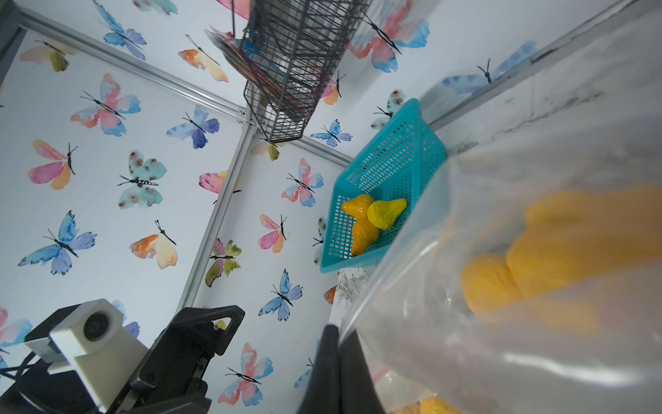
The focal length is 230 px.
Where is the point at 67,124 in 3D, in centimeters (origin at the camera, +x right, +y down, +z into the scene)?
(-66.1, -18.9, 57.5)

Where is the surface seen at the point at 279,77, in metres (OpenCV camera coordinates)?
(-0.083, -0.187, 0.361)

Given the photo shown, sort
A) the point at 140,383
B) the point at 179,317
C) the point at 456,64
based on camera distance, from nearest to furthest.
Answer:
1. the point at 140,383
2. the point at 179,317
3. the point at 456,64

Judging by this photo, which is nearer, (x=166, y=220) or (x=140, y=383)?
(x=140, y=383)

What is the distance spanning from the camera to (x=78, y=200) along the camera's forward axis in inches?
22.50

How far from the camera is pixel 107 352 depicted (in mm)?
188

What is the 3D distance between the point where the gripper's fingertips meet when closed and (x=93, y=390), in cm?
21.0

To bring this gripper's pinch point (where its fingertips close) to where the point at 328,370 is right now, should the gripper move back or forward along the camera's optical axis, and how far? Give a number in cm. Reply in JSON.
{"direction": "back", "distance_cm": 2.6}

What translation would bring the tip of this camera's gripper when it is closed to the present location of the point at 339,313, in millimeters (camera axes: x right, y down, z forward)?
(19, 223, 537)

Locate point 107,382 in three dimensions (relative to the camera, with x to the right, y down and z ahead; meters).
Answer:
(-0.177, 0.130, 0.182)

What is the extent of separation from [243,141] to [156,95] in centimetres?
25.5

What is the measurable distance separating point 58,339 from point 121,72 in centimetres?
71.9

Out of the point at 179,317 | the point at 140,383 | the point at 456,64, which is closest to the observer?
the point at 140,383

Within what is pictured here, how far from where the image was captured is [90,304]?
0.188m

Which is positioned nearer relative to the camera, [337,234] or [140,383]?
[140,383]

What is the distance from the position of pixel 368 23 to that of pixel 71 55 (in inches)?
29.51

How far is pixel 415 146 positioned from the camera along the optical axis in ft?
1.156

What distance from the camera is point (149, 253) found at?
60.9cm

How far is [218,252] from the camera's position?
26.15 inches

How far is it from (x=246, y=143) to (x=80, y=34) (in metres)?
0.441

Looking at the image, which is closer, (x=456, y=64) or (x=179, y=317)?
(x=179, y=317)

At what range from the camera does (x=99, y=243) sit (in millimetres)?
577

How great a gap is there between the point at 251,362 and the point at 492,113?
789 mm

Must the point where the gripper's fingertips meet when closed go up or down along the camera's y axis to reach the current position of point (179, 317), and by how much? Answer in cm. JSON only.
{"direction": "down", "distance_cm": 5.6}

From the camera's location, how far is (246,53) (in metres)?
0.347

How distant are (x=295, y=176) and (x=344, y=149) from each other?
18.3 cm

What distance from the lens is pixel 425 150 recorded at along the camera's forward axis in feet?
1.203
